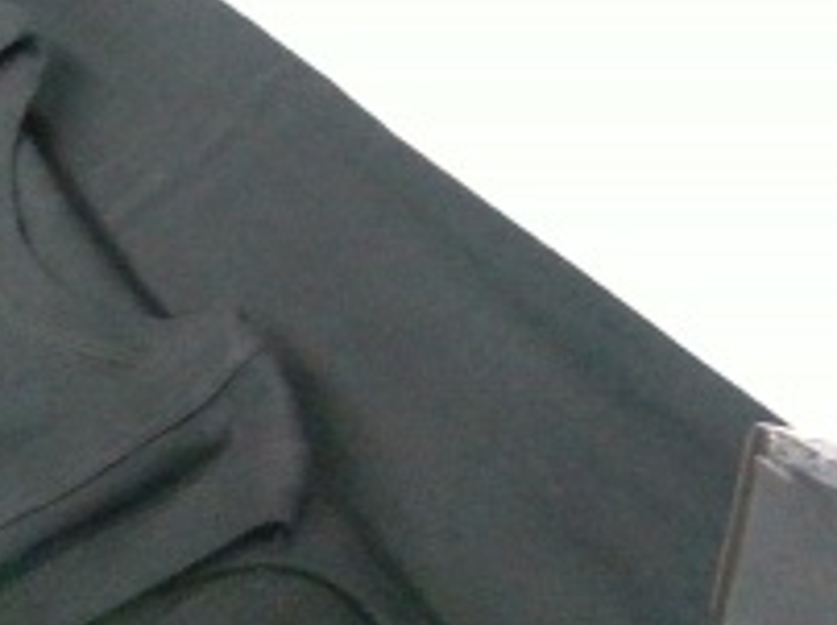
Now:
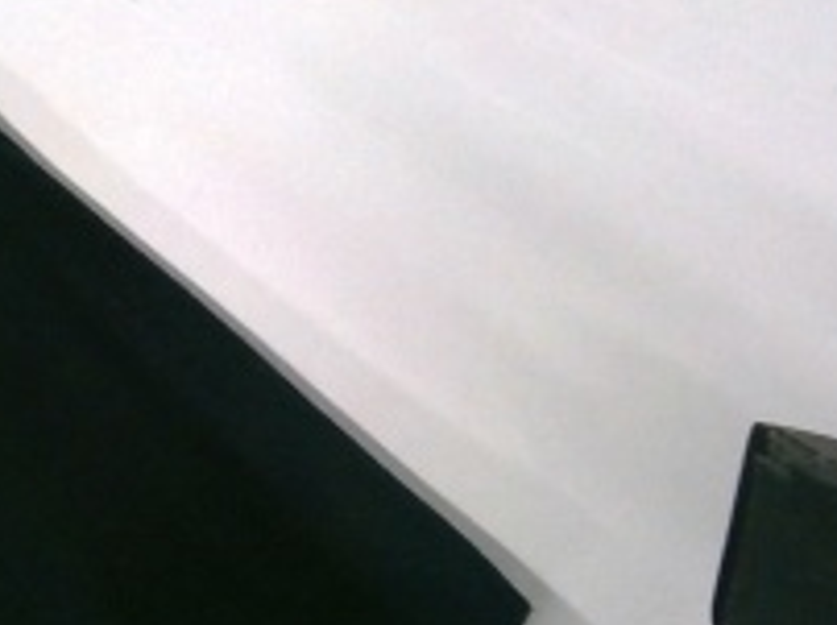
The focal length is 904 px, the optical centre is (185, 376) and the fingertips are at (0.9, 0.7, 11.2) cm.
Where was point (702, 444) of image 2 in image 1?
out of view
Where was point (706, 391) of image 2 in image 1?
out of view
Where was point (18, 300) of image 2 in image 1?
[419, 267]
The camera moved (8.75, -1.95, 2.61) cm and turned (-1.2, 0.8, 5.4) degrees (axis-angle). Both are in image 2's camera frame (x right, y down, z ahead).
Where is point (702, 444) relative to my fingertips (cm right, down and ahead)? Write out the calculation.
Match in image 1: out of view, so can't triangulate
Depth by eye ≈ 15.2 cm
Right of the camera = (x - centre x) · depth / focal length = (702 - 185) · 15.2 / 904 = 8.7 cm
Down from the camera = (y - centre y) · depth / focal length = (444 - 376) · 15.2 / 904 = 1.1 cm
From the fingertips = (right, down, depth) - fingertips = (8.7, 1.1, 15.2) - (0.9, 0.7, 11.2) = (7.8, 0.4, 4.0) cm
Would the fingertips close on that exact spot? no
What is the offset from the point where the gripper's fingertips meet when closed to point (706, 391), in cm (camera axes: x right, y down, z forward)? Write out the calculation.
Match in image 1: out of view, so can't triangulate
Depth by eye ≈ 15.5 cm
Right of the camera = (x - centre x) · depth / focal length = (706 - 185) · 15.5 / 904 = 8.9 cm
Down from the camera = (y - centre y) · depth / focal length = (391 - 376) · 15.5 / 904 = 0.3 cm
From the fingertips = (right, down, depth) - fingertips = (8.9, 0.3, 15.5) - (0.9, 0.7, 11.2) = (8.0, -0.4, 4.3) cm
Would the fingertips close on that exact spot? no
